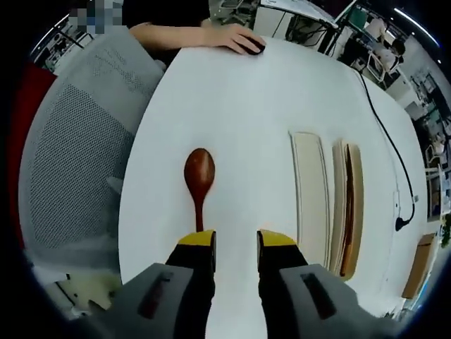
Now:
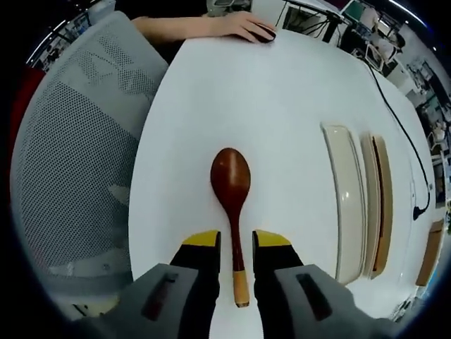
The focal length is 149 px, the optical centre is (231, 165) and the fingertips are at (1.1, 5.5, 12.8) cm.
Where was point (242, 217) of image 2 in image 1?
[205, 206]
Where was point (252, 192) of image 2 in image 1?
[215, 187]
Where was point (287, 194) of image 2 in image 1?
[247, 191]
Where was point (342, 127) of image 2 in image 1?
[312, 134]
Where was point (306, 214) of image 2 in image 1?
[263, 211]
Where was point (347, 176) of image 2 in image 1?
[311, 180]
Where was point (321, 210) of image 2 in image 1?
[279, 210]
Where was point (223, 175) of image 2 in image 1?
[193, 171]
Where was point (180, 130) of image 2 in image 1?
[166, 132]
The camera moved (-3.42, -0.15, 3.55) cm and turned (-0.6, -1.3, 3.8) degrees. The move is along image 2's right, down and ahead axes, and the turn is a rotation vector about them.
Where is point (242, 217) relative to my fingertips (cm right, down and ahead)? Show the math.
Match in image 1: (205, 206)
Lens distortion: small
With the camera's turn undone = (205, 206) rotated by (0.6, 1.3, -3.8) degrees = (211, 206)
Parallax in x = 211 − 242 = -31 px
Pixels from centre = 211 − 231 = -20 px
Depth = (focal length × move right − pixels from centre × move ahead) / parallax = (149 × (-3.42) − (-20) × 3.55) / (-31) = (-509.58 − (-71)) / (-31) = -438.58 / (-31) = 14.1 cm
Right of the camera ≈ 1.1 cm
Down from the camera ≈ 5.2 cm
Offset = (right, down, depth) − fingertips = (1.1, 5.2, 14.1) − (1.1, 5.5, 12.8) = (0.0, -0.3, 1.3) cm
Would closing now pinch that exact spot? maybe
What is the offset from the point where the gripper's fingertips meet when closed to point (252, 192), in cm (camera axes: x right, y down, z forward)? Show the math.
Match in image 1: (215, 187)
Lens distortion: small
With the camera's turn undone = (215, 187) rotated by (0.6, 1.3, -3.8) degrees = (220, 186)
Parallax in x = 220 − 252 = -32 px
Pixels from centre = 220 − 231 = -11 px
Depth = (focal length × move right − pixels from centre × move ahead) / parallax = (149 × (-3.42) − (-11) × 3.55) / (-32) = (-509.58 − (-39.05)) / (-32) = -470.53 / (-32) = 14.7 cm
Right of the camera = (x − centre x) × depth / focal length = (252 − 231) × 14.7 / 149 = 2.1 cm
Down from the camera = (y − centre y) × depth / focal length = (192 − 165) × 14.7 / 149 = 2.7 cm
Offset = (right, down, depth) − fingertips = (2.1, 2.7, 14.7) − (1.1, 5.5, 12.8) = (1.0, -2.8, 1.9) cm
Would closing now pinch that exact spot? no
